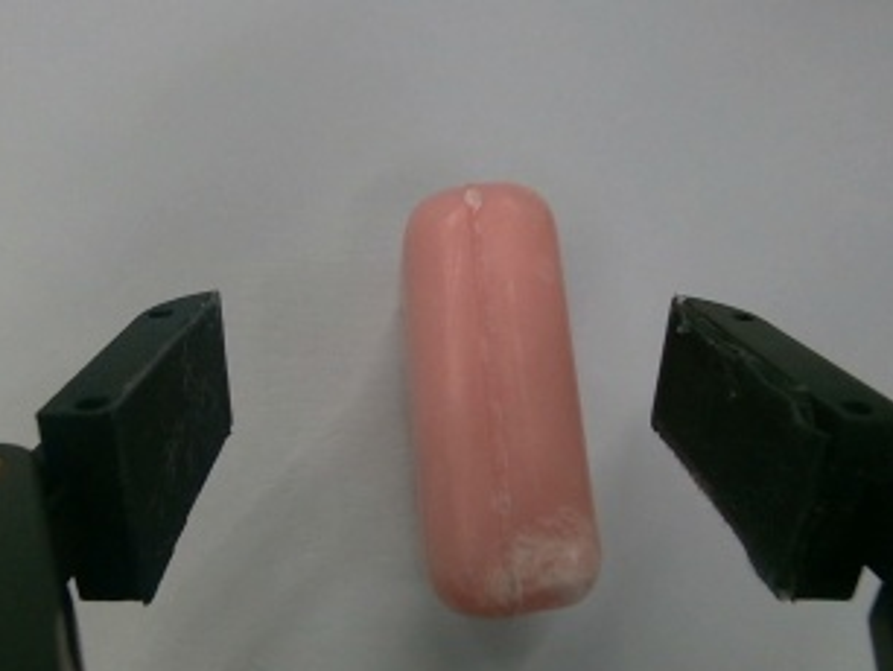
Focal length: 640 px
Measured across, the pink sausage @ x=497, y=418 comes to 3.1cm.
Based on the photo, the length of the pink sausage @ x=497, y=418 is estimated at 7.6cm.
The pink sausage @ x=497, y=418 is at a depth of 10.8cm.
